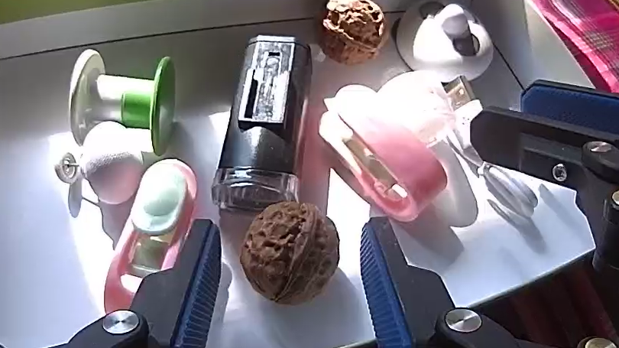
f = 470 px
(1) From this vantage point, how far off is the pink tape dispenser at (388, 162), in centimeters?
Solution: Estimated at 14.5 centimeters.
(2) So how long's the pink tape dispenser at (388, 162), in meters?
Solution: 0.047 meters end to end.
